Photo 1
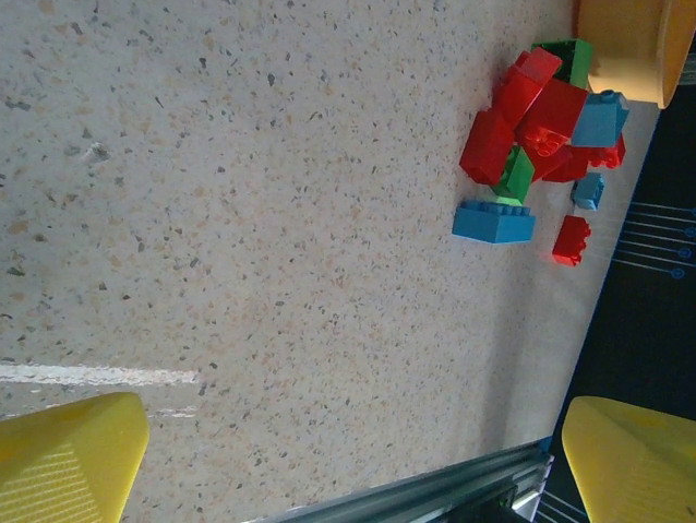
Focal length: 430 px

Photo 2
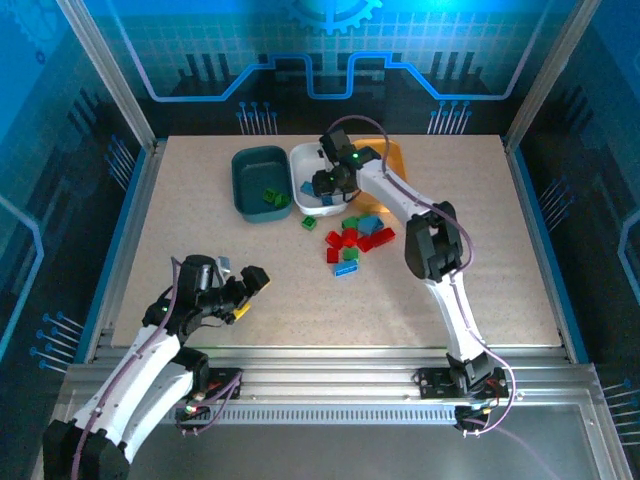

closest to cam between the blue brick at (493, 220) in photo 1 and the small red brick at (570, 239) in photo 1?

The blue brick.

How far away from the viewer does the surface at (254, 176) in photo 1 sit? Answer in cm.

16.5 centimeters.

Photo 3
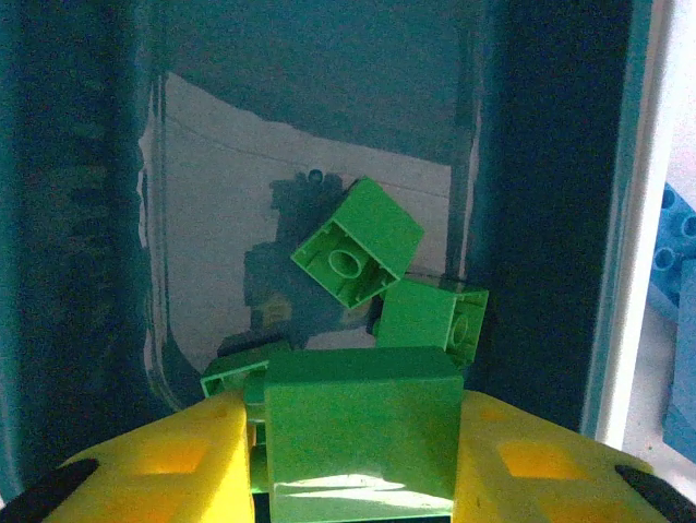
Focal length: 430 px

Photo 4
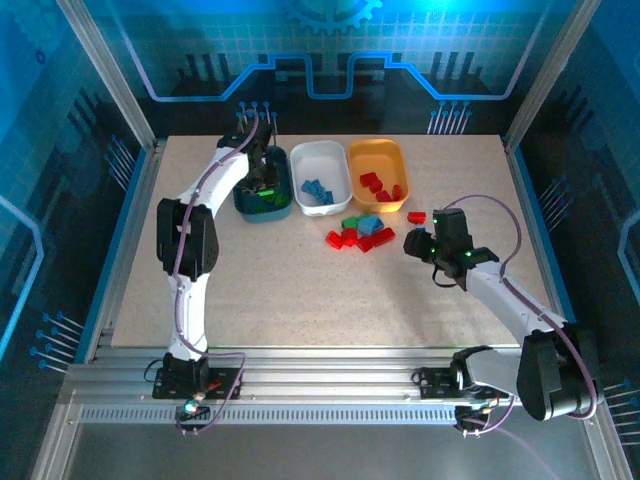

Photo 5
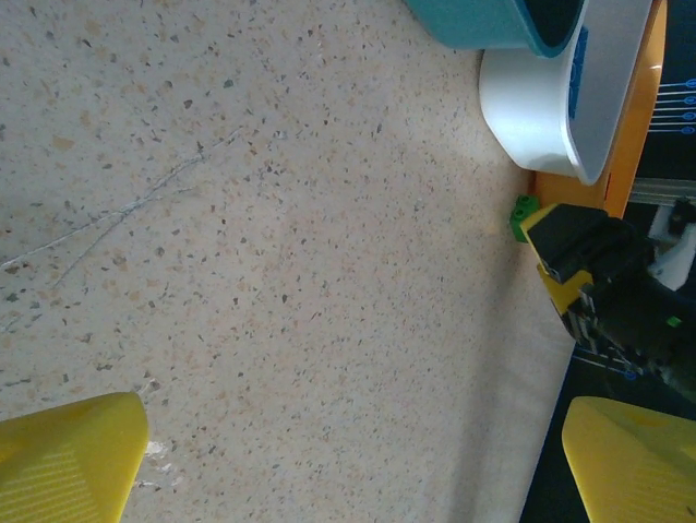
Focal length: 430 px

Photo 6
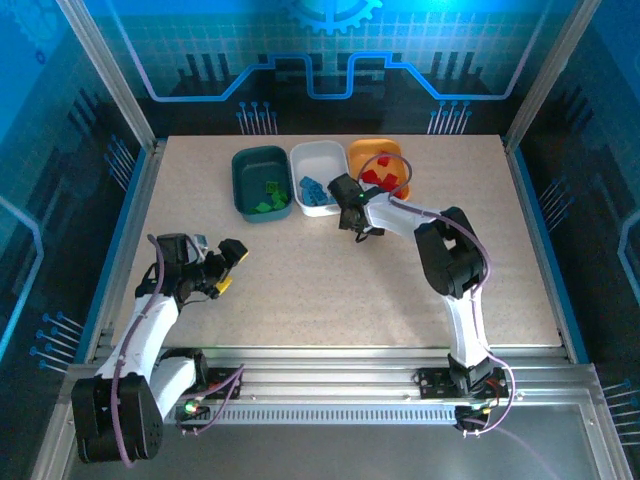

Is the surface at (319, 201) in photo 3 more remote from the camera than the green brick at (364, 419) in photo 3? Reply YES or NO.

YES.

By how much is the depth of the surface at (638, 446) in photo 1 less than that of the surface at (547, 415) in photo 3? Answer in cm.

6.6 centimeters.

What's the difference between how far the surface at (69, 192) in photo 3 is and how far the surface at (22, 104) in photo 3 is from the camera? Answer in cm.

2.0 centimeters.

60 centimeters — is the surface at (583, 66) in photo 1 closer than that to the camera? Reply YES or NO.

YES.

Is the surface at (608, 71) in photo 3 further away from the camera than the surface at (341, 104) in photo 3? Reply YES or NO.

NO.

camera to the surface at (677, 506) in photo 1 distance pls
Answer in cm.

6.3 centimeters.

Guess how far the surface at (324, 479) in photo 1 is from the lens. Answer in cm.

24.8 centimeters.

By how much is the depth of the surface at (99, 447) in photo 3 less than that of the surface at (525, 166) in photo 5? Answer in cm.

29.2 centimeters.

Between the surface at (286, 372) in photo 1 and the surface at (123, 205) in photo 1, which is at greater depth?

The surface at (286, 372) in photo 1.

